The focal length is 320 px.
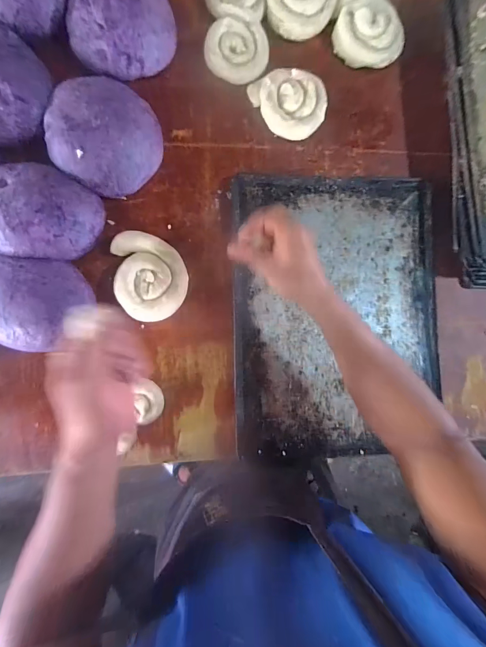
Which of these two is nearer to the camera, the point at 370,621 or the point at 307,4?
the point at 370,621

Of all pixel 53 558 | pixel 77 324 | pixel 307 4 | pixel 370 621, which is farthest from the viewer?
pixel 307 4

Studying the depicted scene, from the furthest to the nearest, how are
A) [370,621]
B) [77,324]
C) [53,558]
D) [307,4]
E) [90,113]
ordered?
[307,4] > [90,113] > [53,558] > [77,324] > [370,621]

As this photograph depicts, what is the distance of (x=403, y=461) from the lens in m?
0.36

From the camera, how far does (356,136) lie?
0.54 meters

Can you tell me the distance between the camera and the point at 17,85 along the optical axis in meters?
0.45

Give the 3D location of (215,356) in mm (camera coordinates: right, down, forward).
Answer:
(-44, 52, 508)

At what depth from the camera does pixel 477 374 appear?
0.54 m

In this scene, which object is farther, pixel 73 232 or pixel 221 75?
pixel 221 75

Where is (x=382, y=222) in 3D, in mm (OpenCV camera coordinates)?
(231, -167, 536)

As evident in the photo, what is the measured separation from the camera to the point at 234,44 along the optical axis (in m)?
0.50

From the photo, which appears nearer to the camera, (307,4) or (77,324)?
(77,324)

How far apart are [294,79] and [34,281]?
1.585 feet

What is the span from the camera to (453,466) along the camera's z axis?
0.31m

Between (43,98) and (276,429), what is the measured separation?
1.959 feet

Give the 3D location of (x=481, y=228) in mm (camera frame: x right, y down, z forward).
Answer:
(354, -141, 480)

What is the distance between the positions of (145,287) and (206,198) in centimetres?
17.6

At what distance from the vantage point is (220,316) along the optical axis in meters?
0.51

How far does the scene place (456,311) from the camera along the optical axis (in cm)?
54.8

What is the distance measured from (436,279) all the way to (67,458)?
0.58m

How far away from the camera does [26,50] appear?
459 mm

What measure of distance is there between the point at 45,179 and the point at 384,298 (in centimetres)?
53.2

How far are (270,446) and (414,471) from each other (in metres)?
0.21
